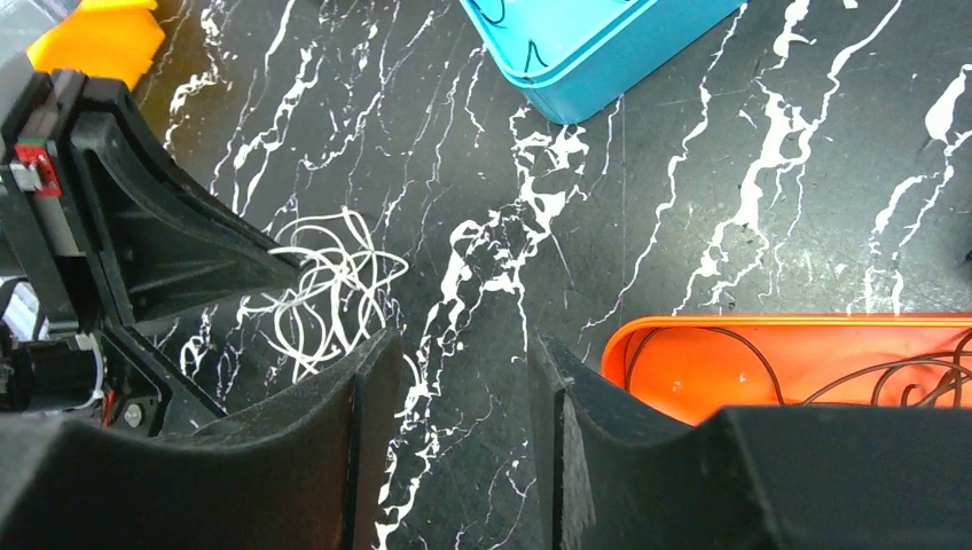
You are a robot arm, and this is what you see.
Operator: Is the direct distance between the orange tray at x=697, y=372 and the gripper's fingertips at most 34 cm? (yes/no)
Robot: yes
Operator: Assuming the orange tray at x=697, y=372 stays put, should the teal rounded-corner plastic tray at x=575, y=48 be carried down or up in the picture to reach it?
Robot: down
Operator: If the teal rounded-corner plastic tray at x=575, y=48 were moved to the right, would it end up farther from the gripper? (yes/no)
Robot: yes
